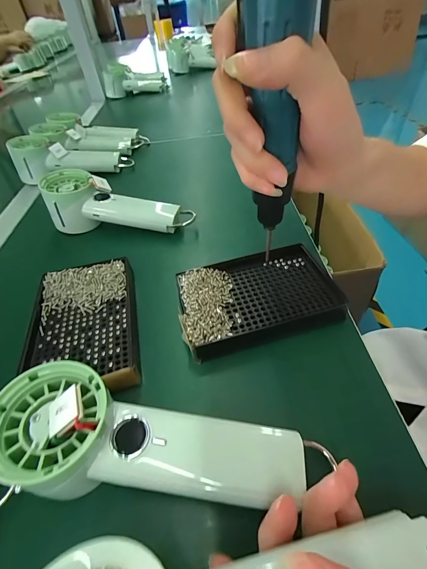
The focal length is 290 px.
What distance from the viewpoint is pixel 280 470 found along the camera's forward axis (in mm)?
161

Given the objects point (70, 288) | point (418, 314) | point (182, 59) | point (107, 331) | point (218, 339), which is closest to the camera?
point (218, 339)

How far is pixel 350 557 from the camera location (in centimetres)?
12.0

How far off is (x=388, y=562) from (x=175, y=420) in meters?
0.117

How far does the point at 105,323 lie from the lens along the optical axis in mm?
261

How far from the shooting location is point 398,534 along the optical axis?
127 mm

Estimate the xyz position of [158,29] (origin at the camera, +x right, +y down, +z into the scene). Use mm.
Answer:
(-331, -1523, 1709)

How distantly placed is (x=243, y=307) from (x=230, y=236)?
0.150m

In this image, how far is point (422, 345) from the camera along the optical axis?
342 millimetres

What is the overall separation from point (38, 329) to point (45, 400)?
0.108 m

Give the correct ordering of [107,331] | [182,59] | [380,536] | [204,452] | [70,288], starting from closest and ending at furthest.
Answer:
1. [380,536]
2. [204,452]
3. [107,331]
4. [70,288]
5. [182,59]

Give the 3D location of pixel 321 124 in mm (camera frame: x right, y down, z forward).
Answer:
(63, -94, 168)

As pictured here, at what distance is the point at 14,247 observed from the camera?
1.317 ft

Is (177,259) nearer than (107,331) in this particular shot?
No

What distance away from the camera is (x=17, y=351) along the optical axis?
0.423 metres

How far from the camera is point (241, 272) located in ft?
0.965

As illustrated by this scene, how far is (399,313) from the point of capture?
121.7 cm

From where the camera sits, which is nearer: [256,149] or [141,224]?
[256,149]

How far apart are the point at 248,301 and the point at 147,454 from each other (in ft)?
0.492

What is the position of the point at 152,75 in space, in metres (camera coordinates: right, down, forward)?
(-0.190, -0.647, 0.886)

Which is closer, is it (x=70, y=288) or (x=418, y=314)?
(x=70, y=288)

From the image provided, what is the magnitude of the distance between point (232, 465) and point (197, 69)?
4.067 ft

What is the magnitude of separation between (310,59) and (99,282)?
0.806ft
